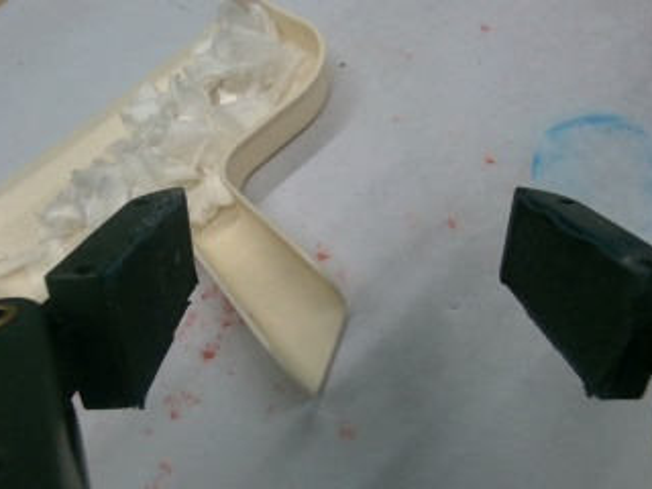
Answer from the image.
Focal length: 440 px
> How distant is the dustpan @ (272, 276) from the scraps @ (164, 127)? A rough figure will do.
7 cm
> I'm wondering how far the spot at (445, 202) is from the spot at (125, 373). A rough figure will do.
12 cm
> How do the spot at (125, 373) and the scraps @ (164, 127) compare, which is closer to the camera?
The spot at (125, 373)
